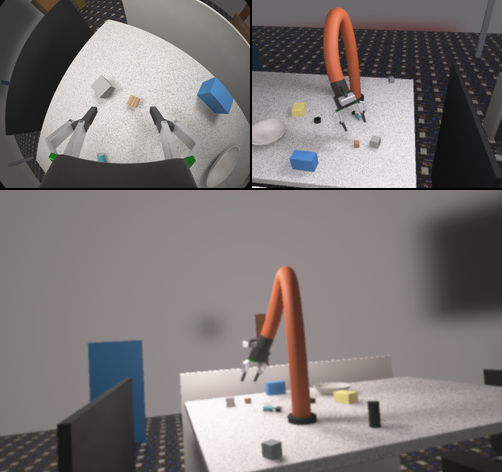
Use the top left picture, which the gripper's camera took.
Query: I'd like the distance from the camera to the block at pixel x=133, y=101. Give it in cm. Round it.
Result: about 21 centimetres
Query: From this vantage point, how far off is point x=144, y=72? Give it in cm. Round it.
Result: about 23 centimetres
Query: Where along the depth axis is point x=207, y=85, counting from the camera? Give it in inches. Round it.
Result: about 7 inches
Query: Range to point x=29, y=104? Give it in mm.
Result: about 348 millimetres
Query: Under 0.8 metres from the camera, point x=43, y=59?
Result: yes
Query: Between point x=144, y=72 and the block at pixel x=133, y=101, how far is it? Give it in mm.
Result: about 80 millimetres
